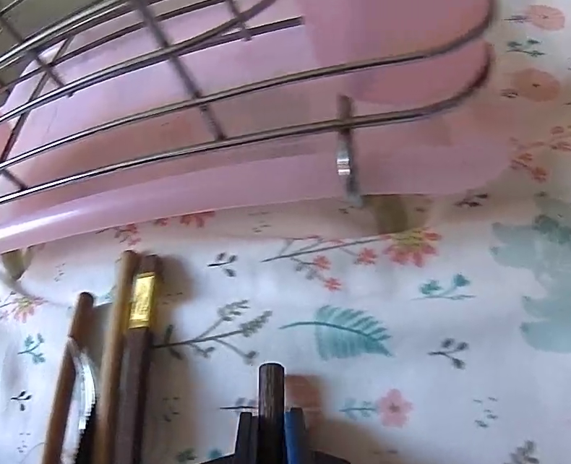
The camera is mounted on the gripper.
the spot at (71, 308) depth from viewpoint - 17.0 centimetres.
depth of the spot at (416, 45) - 10.4 centimetres.
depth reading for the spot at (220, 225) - 16.9 centimetres.
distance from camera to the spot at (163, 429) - 12.9 centimetres.
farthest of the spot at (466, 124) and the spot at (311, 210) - The spot at (311, 210).
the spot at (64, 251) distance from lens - 19.2 centimetres.
